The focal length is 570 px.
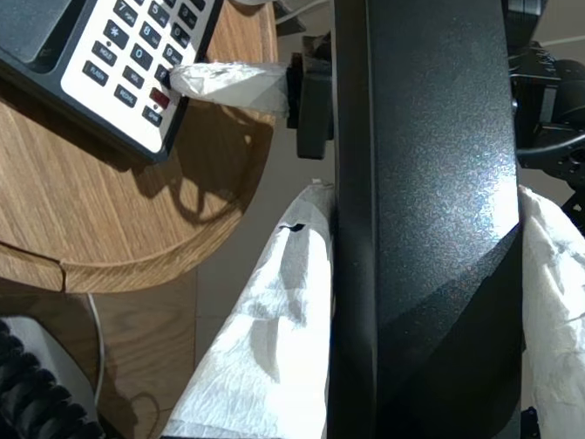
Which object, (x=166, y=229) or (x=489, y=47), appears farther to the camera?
(x=166, y=229)

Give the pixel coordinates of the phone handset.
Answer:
(421, 173)

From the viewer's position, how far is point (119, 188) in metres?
0.389

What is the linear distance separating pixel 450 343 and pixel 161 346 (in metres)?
1.269

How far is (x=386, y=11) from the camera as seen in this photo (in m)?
0.102

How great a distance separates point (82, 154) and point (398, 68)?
299mm

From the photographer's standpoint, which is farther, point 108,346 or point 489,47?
point 108,346

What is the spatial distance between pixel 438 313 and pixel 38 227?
29.2 centimetres

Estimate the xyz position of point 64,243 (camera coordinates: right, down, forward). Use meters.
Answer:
(-0.129, 0.014, 0.349)

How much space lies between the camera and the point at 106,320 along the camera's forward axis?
1165mm

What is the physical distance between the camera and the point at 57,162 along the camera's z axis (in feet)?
1.145

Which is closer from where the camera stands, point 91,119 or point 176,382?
point 91,119

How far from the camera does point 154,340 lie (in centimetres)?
128.2

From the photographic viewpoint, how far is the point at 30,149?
33.3cm

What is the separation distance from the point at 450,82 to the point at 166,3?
0.308 meters

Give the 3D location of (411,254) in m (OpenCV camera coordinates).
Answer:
(0.020, 0.006, 0.095)

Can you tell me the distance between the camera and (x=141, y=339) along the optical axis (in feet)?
4.083

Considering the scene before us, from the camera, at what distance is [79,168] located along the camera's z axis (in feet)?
1.189
